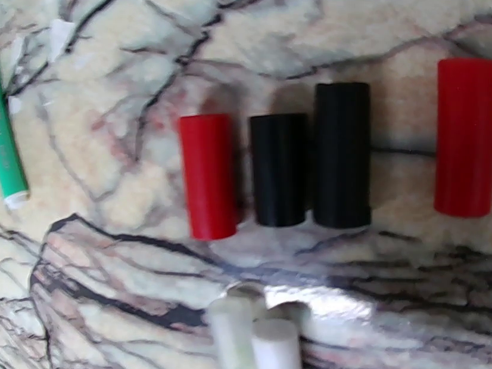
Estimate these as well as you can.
**How far do you reckon the white cap seen at x=274, y=338 is from the red cap seen at x=467, y=81?**
Approximately 0.094 meters.

**how wide would u say the black cap seen at x=343, y=105 is**
Looks like 0.014 meters.

**The green pen seen at x=1, y=140 to the black cap seen at x=343, y=105, how far?**
roughly 0.187 meters

**Measure longest side of the black cap seen at x=343, y=105.**
Maybe 0.037 meters.

**Guess how far the green pen is from the lens.**
About 0.171 meters.

